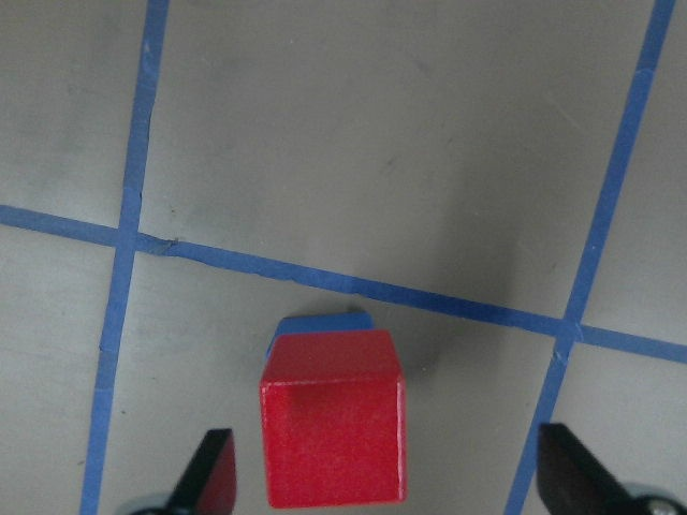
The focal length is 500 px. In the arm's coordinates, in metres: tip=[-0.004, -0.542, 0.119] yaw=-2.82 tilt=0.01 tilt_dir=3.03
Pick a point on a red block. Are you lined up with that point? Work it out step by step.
Red block: at (333, 386)
Going straight down, the gripper lands at: (380, 425)
Offset right in the image ≈ -0.015 m
Offset up in the image ≈ 0.015 m
Image right, in the arm's axes = (cos(yaw), sin(yaw)) = (cos(-2.82), sin(-2.82)) = (-0.949, -0.316)
Image up, in the arm's axes = (-sin(yaw), cos(yaw)) = (0.316, -0.949)
Move = offset right * image right + offset up * image up = -0.015 * (-0.949, -0.316) + 0.015 * (0.316, -0.949) = (0.019, -0.009) m
Target = tip + move = (-0.004, -0.542) + (0.019, -0.009) = (0.015, -0.551) m
Length of the move = sqrt(0.019^2 + (-0.009)^2) = 0.021 m
Lined up (within 0.02 m)? 0.021 >= 0.02, so no
